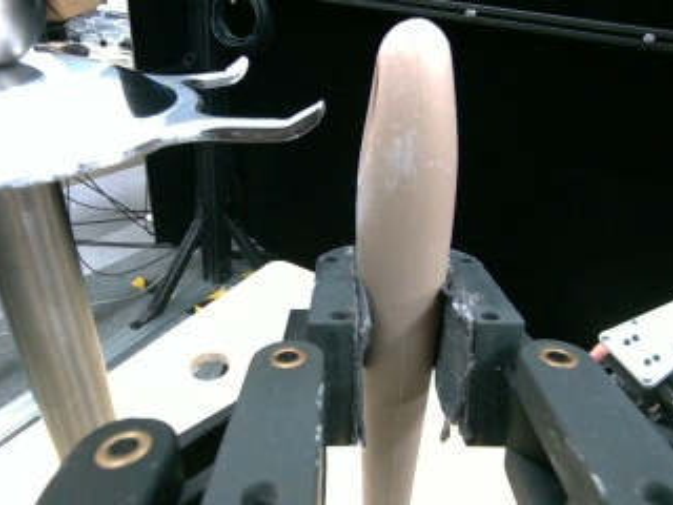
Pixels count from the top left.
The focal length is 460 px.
Need to know the nearer one: the point at (234, 268) or the point at (303, 272).
=> the point at (303, 272)
Distance from camera: which is greater, the point at (556, 169) or the point at (99, 51)?
=> the point at (99, 51)
Tell me if the point at (219, 268) is farther away than the point at (573, 388). Write 1 for yes and 0 for no.
=> 1
